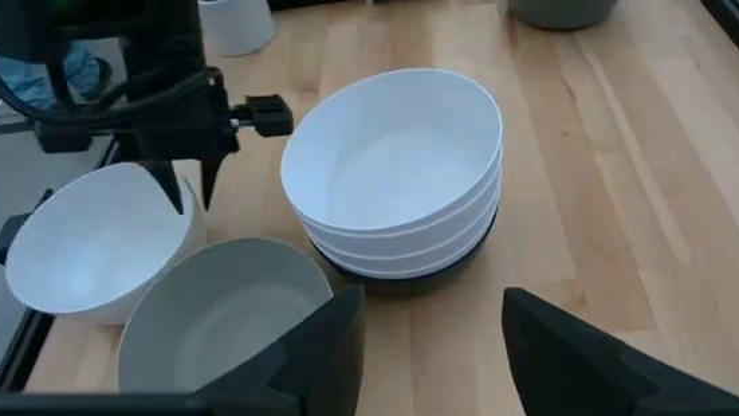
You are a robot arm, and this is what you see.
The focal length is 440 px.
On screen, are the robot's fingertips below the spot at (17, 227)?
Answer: Yes.
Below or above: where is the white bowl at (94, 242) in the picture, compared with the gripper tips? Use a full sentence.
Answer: In the picture, the white bowl at (94, 242) is above the gripper tips.
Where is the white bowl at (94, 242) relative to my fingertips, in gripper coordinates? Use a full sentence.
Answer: Using the gripper's own axes, the move from the fingertips to the white bowl at (94, 242) is 30.0 cm left, 9.0 cm down and 29.5 cm forward.
